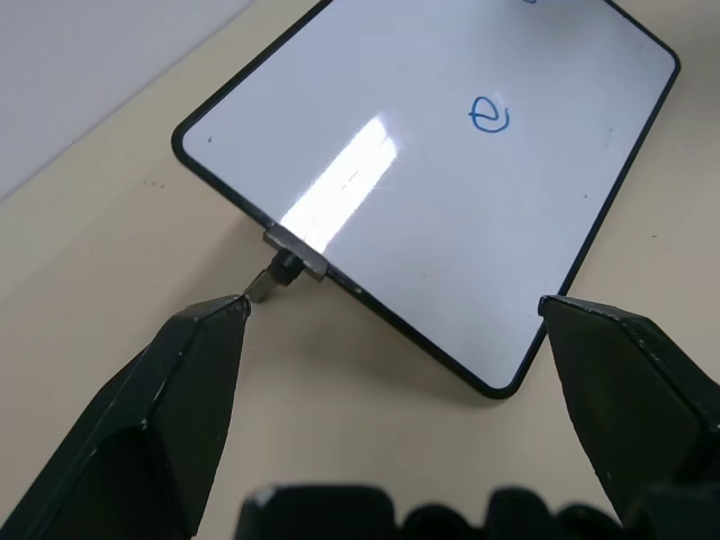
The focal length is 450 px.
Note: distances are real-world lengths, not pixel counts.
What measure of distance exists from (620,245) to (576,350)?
17.6 centimetres

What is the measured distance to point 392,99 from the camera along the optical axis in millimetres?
216

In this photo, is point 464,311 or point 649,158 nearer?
point 464,311

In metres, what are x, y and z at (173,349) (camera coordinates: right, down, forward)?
(-0.029, 0.012, 0.068)

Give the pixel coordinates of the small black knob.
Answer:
(270, 277)

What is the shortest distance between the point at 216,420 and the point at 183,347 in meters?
0.018

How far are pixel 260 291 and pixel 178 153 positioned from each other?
0.083 m

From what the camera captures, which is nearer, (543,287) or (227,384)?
(227,384)

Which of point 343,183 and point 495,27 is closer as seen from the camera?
point 343,183

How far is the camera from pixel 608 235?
0.239 meters

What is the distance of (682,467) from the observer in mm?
61

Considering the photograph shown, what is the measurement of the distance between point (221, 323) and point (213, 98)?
0.449ft

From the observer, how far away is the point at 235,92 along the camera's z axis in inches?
7.48

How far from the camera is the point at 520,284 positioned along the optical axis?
0.682 ft

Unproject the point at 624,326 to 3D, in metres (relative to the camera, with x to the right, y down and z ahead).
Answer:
(0.045, 0.009, 0.074)

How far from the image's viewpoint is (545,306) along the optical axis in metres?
0.105

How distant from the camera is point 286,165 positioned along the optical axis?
0.621 feet

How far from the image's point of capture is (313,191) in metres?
0.190
